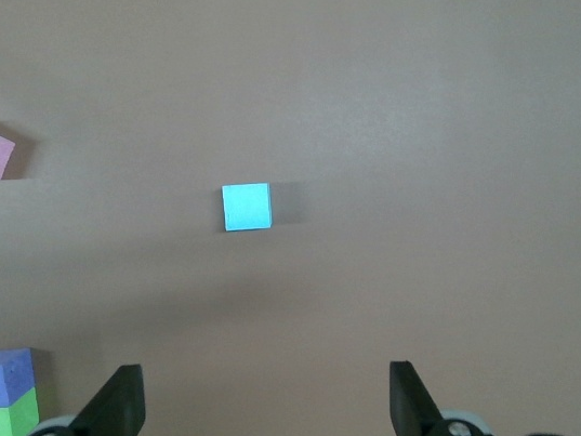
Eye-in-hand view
Compute the norm of the vector from the spot at pixel (x=68, y=361) to the spot at pixel (x=479, y=4).
(1) 197 millimetres
(2) 797 millimetres
(3) 396 millimetres
(4) 1603 millimetres

2

Tell me the distance from the viewpoint to the spot at pixel (x=387, y=433).
(1) 643 millimetres
(2) 313 millimetres

1

quick q: the spot at pixel (x=79, y=214) under 820 millimetres from the cam?
(1) Yes
(2) No

1

What's the as-the-crow-flies distance from the spot at pixel (x=196, y=15) to the spot at pixel (x=420, y=37)?
(1) 546 millimetres
(2) 315 millimetres

2

What depth would a depth sensor at the camera report for the spot at pixel (x=68, y=361)?
(1) 1034 millimetres
(2) 396 millimetres
(3) 640 millimetres
(4) 245 millimetres

3

Camera-to-spot at pixel (x=479, y=4) range?
(1) 357 millimetres
(2) 574 millimetres
(3) 921 millimetres
(4) 223 millimetres

2

how far is the spot at pixel (x=387, y=433) from the spot at pixel (x=79, y=214) in real life
(1) 571 millimetres
(2) 1210 millimetres

1

